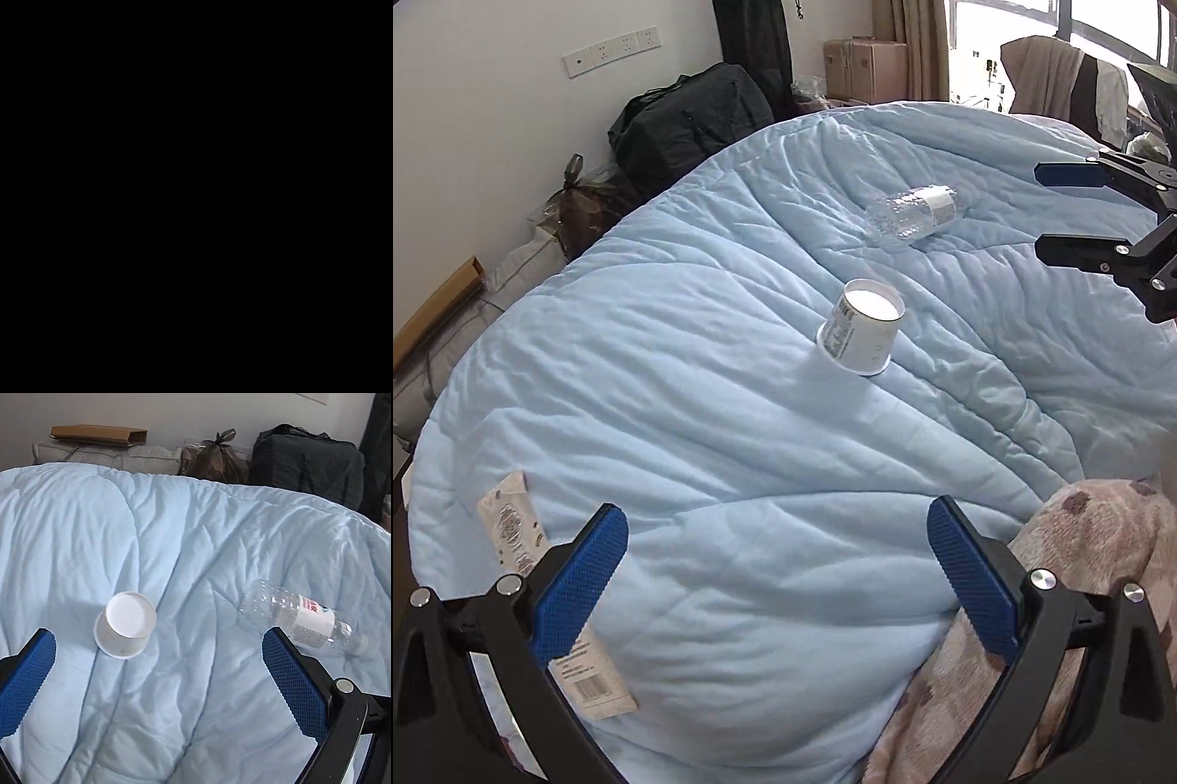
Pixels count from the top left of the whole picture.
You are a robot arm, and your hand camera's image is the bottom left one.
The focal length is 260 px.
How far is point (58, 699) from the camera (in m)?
0.22
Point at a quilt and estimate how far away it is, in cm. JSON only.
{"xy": [185, 540], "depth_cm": 42.4}
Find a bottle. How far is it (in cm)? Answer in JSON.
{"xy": [299, 616], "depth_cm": 26.6}
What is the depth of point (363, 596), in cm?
31.4
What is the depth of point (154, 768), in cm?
19.5
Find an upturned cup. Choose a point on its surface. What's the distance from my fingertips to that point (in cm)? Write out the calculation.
Where the fingertips would meet: at (160, 632), depth: about 12.9 cm
Upturned cup: at (126, 625), depth: about 24.9 cm
Ahead = object depth - fingertip depth = 24.9 - 12.9 = 12.0 cm
Right of the fingertips: about -3.2 cm
Down from the fingertips: about 2.7 cm
Distance = sqrt(ahead^2 + right^2 + down^2) = sqrt(12.0^2 + (-3.2)^2 + 2.7^2) = 12.7 cm
